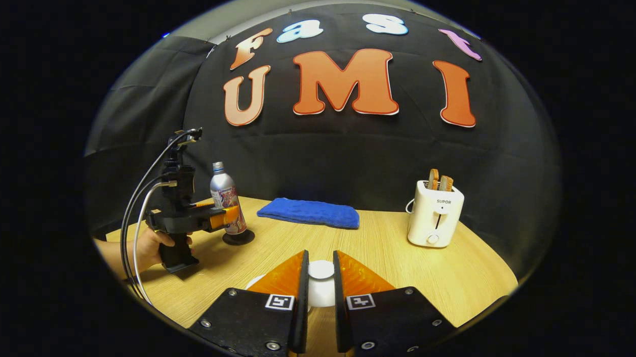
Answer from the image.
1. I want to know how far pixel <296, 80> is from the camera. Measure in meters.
around 0.540m
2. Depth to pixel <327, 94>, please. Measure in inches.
around 20.4in
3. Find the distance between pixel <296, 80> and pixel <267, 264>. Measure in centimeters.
around 70.9cm
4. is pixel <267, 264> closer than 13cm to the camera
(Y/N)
N
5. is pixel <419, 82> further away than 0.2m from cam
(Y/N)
Y
